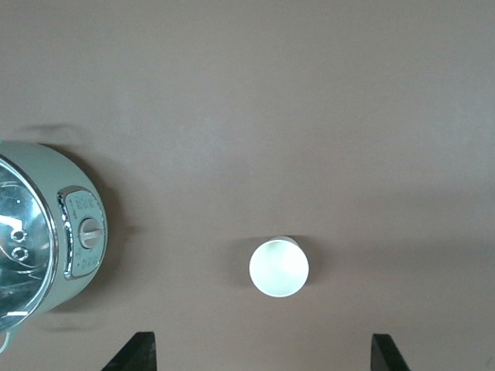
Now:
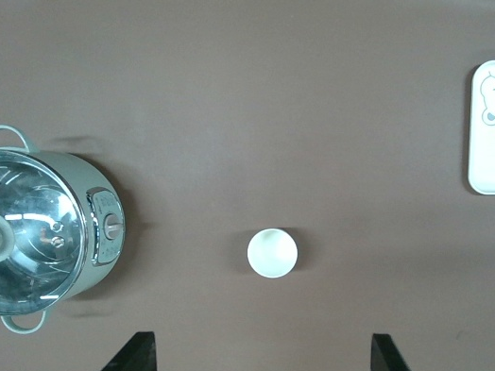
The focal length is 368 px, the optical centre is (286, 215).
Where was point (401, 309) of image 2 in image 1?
[425, 330]
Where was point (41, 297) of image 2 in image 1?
[7, 314]
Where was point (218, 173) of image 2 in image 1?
[217, 170]
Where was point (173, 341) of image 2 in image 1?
[163, 361]
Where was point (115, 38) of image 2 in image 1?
[97, 7]
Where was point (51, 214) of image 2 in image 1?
[19, 216]
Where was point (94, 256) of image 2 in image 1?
[68, 267]
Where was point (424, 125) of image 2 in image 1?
[460, 119]
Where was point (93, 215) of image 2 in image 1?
[65, 219]
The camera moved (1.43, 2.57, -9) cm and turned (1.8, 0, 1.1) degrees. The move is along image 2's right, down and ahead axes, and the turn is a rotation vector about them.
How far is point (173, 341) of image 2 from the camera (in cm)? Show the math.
Same point in image 1: (163, 361)
Lens distortion: small
With the camera's turn undone = (163, 361) rotated by (-1.8, 0, -1.1) degrees = (164, 377)
Parallax in y = 377 − 341 = 36 px
Pixels from centre = 377 − 215 = 162 px
Depth = (focal length × move down − pixels from centre × move ahead) / parallax = (368 × 2.57 − 162 × (-9)) / 36 = (945.76 − (-1458)) / 36 = 2403.76 / 36 = 66.8 cm
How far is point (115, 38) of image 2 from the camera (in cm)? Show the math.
Same point in image 1: (97, 7)
Lens distortion: small
With the camera's turn undone = (97, 7) rotated by (-1.8, 0, -1.1) degrees = (96, 26)
Parallax in x = 96 − 115 = -19 px
Pixels from centre = 96 − 286 = -190 px
Depth = (focal length × move right − pixels from centre × move ahead) / parallax = (368 × 1.43 − (-190) × (-9)) / (-19) = (526.24 − 1710) / (-19) = -1183.76 / (-19) = 62.3 cm
